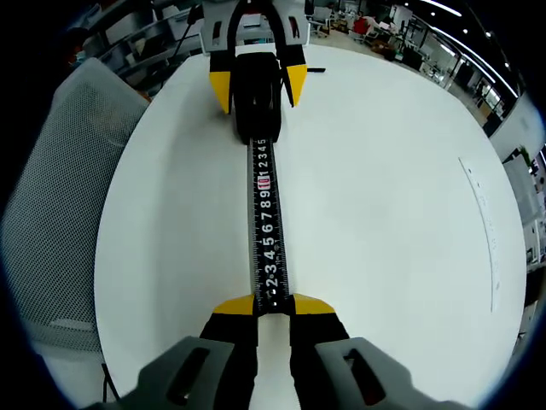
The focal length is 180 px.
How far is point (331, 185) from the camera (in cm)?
16.2
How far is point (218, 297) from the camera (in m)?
0.12
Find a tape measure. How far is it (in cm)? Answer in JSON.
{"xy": [271, 294], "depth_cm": 11.2}
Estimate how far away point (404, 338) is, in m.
0.10
